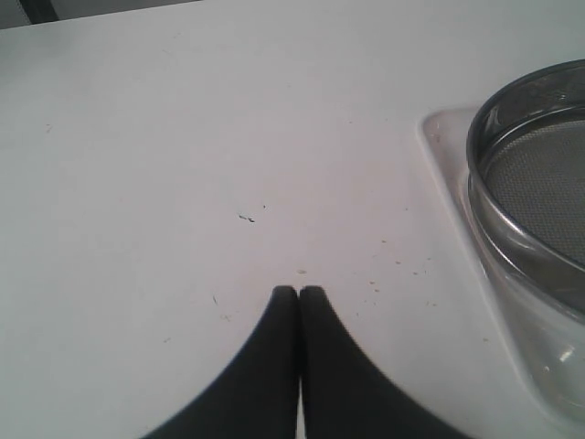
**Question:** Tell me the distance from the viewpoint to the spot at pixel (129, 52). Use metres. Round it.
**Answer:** 0.55 m

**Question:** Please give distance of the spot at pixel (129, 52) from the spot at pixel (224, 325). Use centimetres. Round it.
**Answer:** 42 cm

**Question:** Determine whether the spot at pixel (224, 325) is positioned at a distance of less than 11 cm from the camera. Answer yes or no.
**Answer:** no

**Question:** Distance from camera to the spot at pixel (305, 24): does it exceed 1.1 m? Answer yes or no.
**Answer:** no

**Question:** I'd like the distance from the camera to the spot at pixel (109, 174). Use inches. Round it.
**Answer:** 15 in

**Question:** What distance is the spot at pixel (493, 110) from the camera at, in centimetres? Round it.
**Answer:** 31 cm

